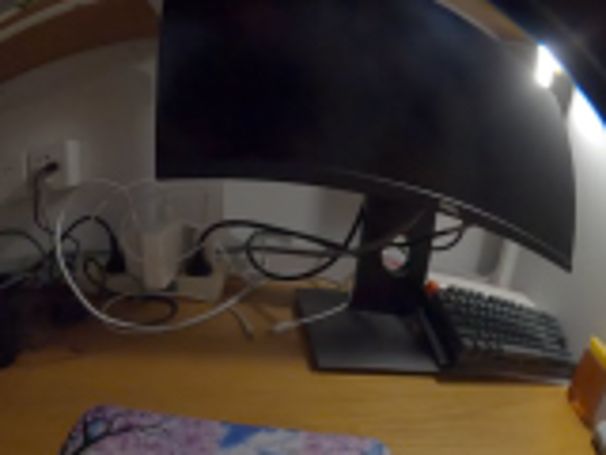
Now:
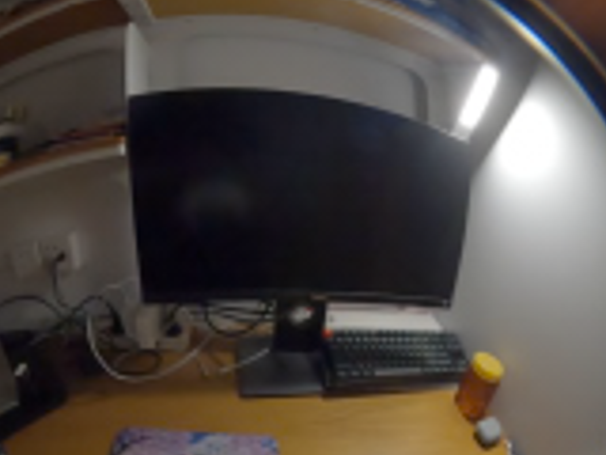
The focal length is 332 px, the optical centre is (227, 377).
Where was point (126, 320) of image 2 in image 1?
[129, 243]
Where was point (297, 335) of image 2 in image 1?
[389, 285]
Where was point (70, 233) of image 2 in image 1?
[69, 139]
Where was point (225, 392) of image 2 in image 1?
[285, 359]
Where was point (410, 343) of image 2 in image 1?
[523, 318]
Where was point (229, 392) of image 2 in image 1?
[291, 359]
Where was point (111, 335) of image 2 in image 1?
[106, 273]
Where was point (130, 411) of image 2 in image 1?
[115, 378]
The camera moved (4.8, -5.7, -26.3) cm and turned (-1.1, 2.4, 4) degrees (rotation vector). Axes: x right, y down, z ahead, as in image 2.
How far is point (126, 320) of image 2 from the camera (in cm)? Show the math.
Match in image 1: (129, 243)
Lens distortion: too large to triangulate
Depth ≈ 66.7 cm
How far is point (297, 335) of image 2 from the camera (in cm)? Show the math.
Match in image 1: (389, 285)
Lens distortion: too large to triangulate
Depth ≈ 66.4 cm
